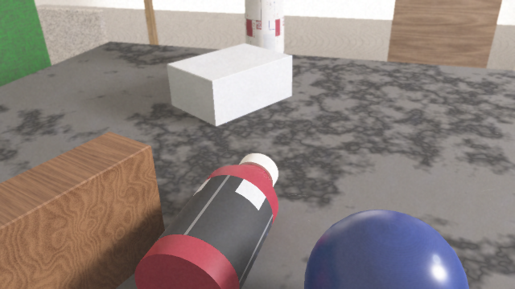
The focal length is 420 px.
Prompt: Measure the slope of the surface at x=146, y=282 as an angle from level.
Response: 90°.

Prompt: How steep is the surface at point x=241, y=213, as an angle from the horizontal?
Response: 38°.

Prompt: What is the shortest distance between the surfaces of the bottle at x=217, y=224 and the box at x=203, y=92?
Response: 13.0 cm.

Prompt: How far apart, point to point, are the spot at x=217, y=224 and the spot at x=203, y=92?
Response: 23.9 cm.

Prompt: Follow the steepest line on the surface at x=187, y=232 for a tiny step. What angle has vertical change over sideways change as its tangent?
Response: 4°.

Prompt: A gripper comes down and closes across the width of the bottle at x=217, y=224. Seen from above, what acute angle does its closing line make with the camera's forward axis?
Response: 71°.

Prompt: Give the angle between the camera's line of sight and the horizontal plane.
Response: 28°.

